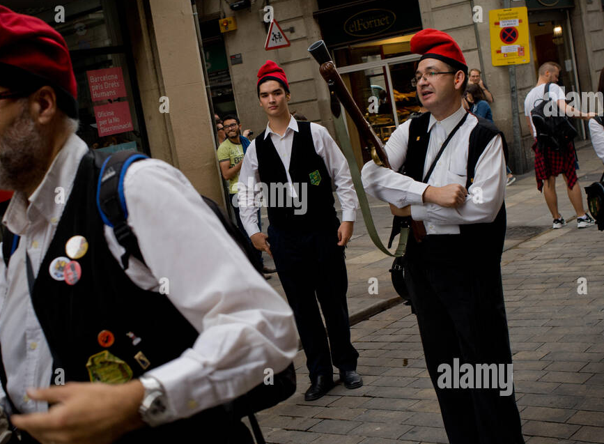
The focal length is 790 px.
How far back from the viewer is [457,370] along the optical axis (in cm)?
386

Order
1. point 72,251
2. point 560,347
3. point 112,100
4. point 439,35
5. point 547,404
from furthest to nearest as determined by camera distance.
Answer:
point 112,100
point 560,347
point 547,404
point 439,35
point 72,251

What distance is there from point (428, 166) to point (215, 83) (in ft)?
58.0

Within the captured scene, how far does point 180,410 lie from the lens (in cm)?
149

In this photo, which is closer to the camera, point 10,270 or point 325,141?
point 10,270

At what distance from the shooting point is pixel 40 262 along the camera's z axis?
1819mm

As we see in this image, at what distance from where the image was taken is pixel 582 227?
402 inches

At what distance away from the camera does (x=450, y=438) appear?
4013 mm

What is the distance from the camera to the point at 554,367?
17.7 ft

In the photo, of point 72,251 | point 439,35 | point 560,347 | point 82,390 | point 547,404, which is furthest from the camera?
point 560,347

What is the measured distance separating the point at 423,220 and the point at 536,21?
16113 millimetres

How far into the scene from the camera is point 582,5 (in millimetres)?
20198

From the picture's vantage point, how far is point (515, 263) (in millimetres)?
8961

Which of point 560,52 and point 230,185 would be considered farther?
point 560,52

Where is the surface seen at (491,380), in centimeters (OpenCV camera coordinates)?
(86, 72, 362)

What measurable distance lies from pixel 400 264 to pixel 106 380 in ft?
8.76

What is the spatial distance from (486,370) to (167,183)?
7.84ft

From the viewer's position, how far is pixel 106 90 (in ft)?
32.6

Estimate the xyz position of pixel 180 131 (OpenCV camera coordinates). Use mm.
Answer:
(-1576, -1176, 10236)

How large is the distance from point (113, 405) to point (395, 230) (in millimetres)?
2887

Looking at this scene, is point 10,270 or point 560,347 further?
point 560,347

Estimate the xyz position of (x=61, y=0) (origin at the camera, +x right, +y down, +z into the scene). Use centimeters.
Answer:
(-292, -269, 952)

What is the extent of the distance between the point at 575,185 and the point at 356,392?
6.01m
